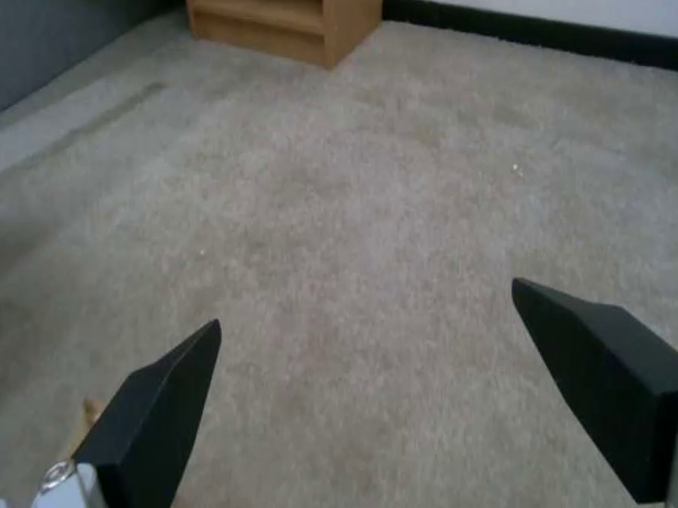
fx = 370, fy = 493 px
The spot at pixel column 463, row 381 lies at roughly 33.8cm from the camera.
How much farther the spot at pixel column 175, row 70 is than the spot at pixel column 141, row 147 from the camera: 18.9cm.
The camera's distance to the spot at pixel column 504, row 501 comes out to 27.8cm.
In this image, the depth of the spot at pixel column 365, row 129 is roughly 62.2cm.
